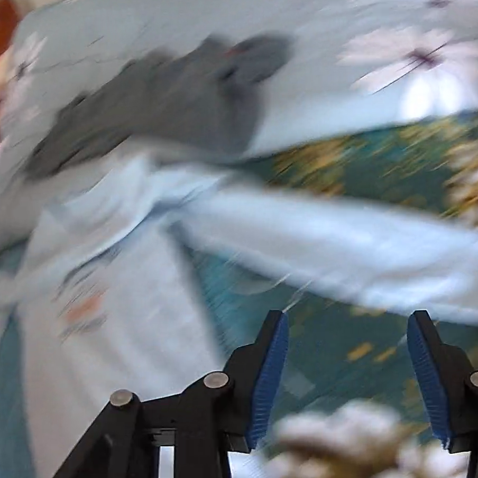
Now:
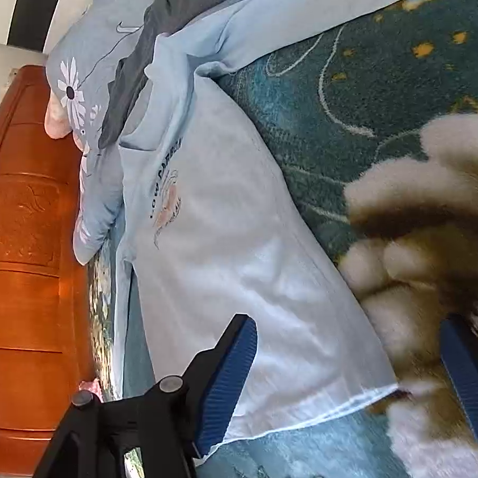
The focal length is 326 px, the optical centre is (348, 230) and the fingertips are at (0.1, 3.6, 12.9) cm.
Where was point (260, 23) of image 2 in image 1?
[231, 220]
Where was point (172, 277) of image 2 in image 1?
[75, 380]
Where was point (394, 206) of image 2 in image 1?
[311, 446]
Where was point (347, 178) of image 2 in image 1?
[281, 413]
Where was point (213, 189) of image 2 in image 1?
[146, 343]
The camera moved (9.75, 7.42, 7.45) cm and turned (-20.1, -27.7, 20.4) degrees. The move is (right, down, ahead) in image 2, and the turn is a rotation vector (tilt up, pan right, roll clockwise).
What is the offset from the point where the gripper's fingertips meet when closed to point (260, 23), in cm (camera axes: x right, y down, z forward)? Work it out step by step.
In image 1: (231, 220)
Lens distortion: too large to triangulate
Depth ≈ 22.3 cm
Right of the camera ≈ -7.3 cm
Down from the camera ≈ -17.2 cm
From the fingertips = (right, down, depth) - fingertips = (-7.3, -17.2, 22.3) - (0.1, 3.6, 12.9) = (-7.4, -20.8, 9.4) cm
Between the fingers? no
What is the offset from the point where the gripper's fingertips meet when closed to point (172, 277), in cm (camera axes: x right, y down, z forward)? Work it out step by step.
In image 1: (75, 380)
Lens distortion: too large to triangulate
Depth ≈ 28.3 cm
Right of the camera ≈ -17.3 cm
Down from the camera ≈ 4.6 cm
From the fingertips = (right, down, depth) - fingertips = (-17.3, 4.6, 28.3) - (0.1, 3.6, 12.9) = (-17.4, 1.0, 15.4) cm
Between the fingers? no
